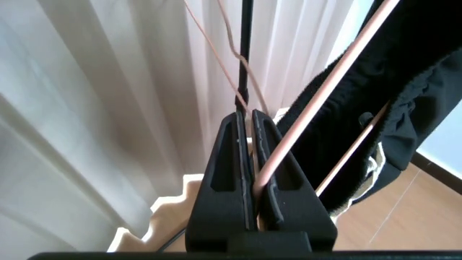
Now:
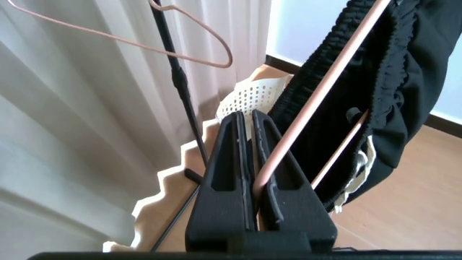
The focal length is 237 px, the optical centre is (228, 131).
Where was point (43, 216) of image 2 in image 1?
[79, 188]
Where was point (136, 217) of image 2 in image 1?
[153, 212]
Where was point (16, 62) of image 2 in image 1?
[106, 50]
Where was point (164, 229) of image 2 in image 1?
[176, 231]
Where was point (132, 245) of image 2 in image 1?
[143, 239]
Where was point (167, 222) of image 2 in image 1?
[180, 226]
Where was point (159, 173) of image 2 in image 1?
[185, 176]
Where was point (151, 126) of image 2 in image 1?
[194, 130]
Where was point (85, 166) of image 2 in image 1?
[126, 152]
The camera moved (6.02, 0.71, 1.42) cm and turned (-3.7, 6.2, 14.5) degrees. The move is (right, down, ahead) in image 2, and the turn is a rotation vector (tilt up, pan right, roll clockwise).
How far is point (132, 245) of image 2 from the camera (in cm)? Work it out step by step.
Match in image 1: (143, 239)
Lens distortion: small
With the camera's turn undone = (143, 239) rotated by (3.7, -6.2, -14.5) degrees = (145, 246)
Shift in x = 145 − 132 = 13 px
Pixels from centre = 145 − 228 = -83 px
Depth = (focal length × move right − pixels from centre × move ahead) ÷ shift = (237 × 6.02 − (-83) × 1.42) ÷ 13 = (1426.74 − (-117.86)) ÷ 13 = 1544.6 ÷ 13 = 118.8 cm
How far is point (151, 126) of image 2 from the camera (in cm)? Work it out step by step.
Match in image 1: (194, 130)
Lens distortion: small
With the camera's turn undone = (194, 130) rotated by (3.7, -6.2, -14.5) degrees = (166, 127)
Shift in x = 166 − 151 = 15 px
Pixels from centre = 166 − 228 = -62 px
Depth = (focal length × move right − pixels from centre × move ahead) ÷ shift = (237 × 6.02 − (-62) × 1.42) ÷ 15 = (1426.74 − (-88.04)) ÷ 15 = 1514.78 ÷ 15 = 101.0 cm
